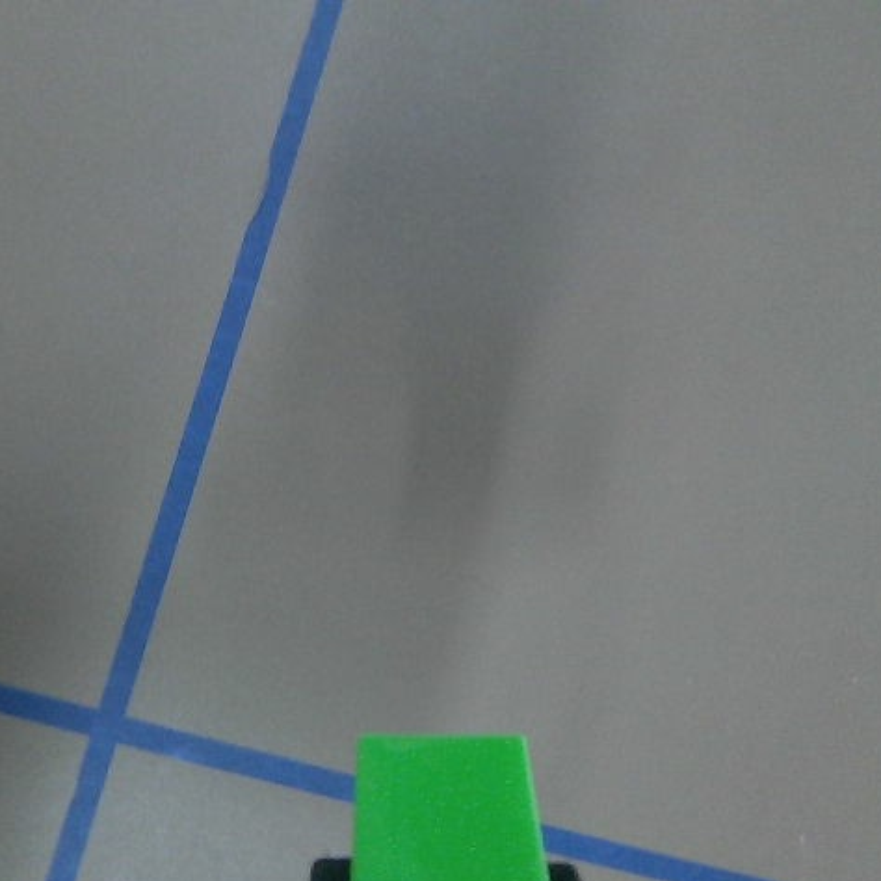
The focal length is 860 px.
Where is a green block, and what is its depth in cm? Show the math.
Pixel: (448, 822)
Endpoints: (355, 814), (538, 814)
Span in the image = 538 − 355 = 183 px
Real span ≈ 3.2 cm
Depth = focal length × real span / span in the image = 860 × 3.2 / 183 = 15.0 cm
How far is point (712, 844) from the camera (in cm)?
34.8
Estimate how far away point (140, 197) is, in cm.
33.0
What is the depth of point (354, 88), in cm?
34.2
